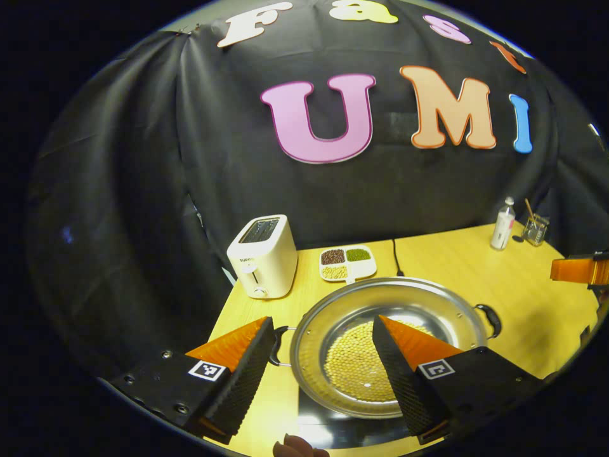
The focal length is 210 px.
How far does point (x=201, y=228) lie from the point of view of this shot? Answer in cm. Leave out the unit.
68.5

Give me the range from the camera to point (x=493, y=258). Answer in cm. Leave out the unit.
40.3

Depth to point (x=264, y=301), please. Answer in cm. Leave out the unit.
47.9

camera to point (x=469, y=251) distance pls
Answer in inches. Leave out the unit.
18.4

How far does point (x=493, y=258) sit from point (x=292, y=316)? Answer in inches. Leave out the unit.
23.8

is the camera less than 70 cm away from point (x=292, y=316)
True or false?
true

